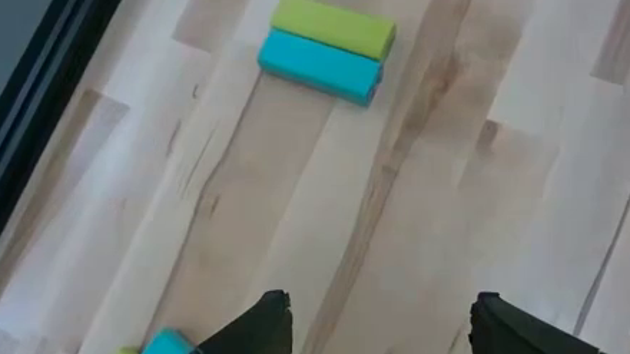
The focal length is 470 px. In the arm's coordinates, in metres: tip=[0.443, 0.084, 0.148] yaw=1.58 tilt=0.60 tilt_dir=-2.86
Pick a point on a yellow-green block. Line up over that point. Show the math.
Yellow-green block: pixel (341, 27)
Spot straight below the gripper: (411, 327)
Error right in the picture ≈ -0.034 m
Error up in the picture ≈ 0.177 m
Picture right, in the arm's axes = (cos(yaw), sin(yaw)) = (cos(1.58), sin(1.58)) = (-0.009, 1.000)
Picture up, in the arm's axes = (-sin(yaw), cos(yaw)) = (-1.000, -0.009)
Move = error right × picture right + error up × picture up = -0.034 × (-0.009, 1.000) + 0.177 × (-1.000, -0.009) = (-0.177, -0.036) m
Goal = tip + move = (0.443, 0.084) + (-0.177, -0.036) = (0.266, 0.048) m
Distance to move = √((-0.177)² + (-0.036)²) = 0.181 m
Lined up before moving (within 0.02 m)? 0.181 ≥ 0.02, so no
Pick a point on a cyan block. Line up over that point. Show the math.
Cyan block: pixel (169, 347)
Spot straight below the gripper: (411, 327)
Error right in the picture ≈ -0.139 m
Error up in the picture ≈ -0.011 m
Picture right, in the arm's axes = (cos(yaw), sin(yaw)) = (cos(1.58), sin(1.58)) = (-0.009, 1.000)
Picture up, in the arm's axes = (-sin(yaw), cos(yaw)) = (-1.000, -0.009)
Move = error right × picture right + error up × picture up = -0.139 × (-0.009, 1.000) + (-0.011) × (-1.000, -0.009) = (0.012, -0.139) m
Goal = tip + move = (0.443, 0.084) + (0.012, -0.139) = (0.455, -0.055) m
Distance to move = √(0.012² + (-0.139)²) = 0.140 m
Lined up before moving (within 0.02 m)? 0.140 ≥ 0.02, so no
